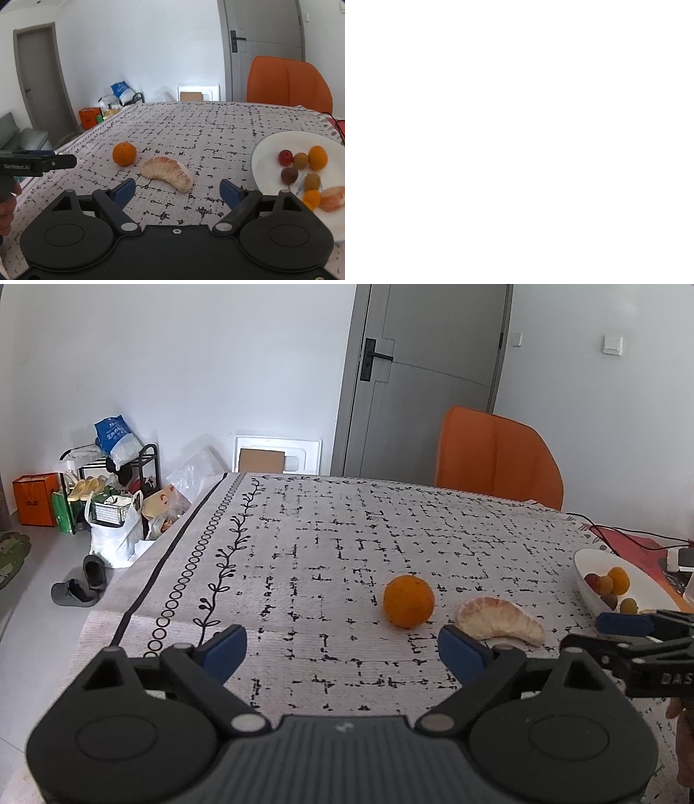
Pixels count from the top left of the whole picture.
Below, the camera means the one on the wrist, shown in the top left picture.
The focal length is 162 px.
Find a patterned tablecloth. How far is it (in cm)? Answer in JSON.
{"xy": [215, 129], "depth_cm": 33.6}
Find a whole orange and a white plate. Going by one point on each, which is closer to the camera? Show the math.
Whole orange: at (124, 153), depth ≈ 25.7 cm
White plate: at (269, 147), depth ≈ 21.3 cm
Depths: 21.3 < 25.7
Closer: white plate
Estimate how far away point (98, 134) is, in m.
0.399
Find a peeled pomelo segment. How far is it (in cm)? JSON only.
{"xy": [167, 170], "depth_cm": 22.4}
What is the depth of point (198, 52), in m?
1.478
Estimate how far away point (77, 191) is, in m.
0.219
